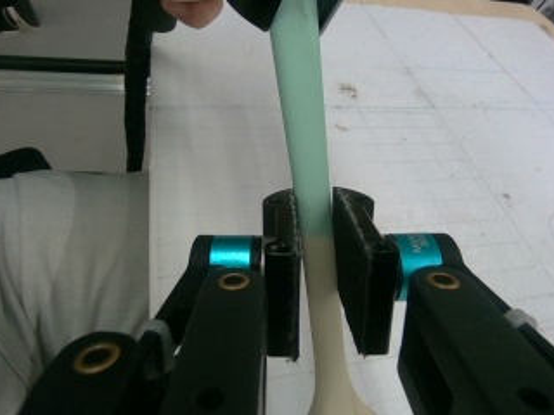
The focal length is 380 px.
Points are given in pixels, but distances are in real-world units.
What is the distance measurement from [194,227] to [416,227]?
0.145 m

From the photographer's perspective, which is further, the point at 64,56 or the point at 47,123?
the point at 64,56

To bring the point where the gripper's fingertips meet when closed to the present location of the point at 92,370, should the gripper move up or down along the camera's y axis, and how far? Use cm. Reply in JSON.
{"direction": "down", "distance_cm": 1.6}

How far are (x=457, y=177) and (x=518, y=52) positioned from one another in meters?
0.276

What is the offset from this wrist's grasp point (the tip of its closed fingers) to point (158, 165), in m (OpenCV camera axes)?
(-0.086, -0.034, 0.134)

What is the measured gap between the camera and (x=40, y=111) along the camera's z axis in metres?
1.097

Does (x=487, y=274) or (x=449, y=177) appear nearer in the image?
(x=487, y=274)

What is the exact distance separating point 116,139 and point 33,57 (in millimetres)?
442

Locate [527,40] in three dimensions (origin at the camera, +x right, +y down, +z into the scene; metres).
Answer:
(0.320, -0.214, 0.478)

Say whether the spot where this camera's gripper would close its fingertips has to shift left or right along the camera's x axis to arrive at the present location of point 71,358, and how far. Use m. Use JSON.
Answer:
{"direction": "left", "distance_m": 0.038}

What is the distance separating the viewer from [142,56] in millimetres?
347

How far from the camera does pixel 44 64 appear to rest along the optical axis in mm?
1195

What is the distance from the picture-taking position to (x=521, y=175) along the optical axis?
1.001ft

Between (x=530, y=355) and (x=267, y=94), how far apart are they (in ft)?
0.956

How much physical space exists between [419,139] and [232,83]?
0.162 m

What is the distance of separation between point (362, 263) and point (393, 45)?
1.289 feet

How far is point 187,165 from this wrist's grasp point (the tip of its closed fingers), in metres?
0.158

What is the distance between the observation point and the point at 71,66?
1.209 meters

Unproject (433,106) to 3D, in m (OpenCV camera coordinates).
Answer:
(0.144, -0.093, 0.346)

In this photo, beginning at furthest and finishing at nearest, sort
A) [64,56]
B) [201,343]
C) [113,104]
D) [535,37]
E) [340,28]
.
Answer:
[64,56], [113,104], [535,37], [340,28], [201,343]

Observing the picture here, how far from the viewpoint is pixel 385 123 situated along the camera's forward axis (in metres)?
0.317

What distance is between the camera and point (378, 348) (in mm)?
82

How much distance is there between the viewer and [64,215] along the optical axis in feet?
0.966

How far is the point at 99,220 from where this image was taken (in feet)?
0.990

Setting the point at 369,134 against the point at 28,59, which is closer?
the point at 369,134

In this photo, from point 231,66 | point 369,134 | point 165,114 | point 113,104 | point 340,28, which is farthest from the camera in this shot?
point 113,104

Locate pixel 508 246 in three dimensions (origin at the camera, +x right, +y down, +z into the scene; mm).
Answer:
(157, 27, 255)
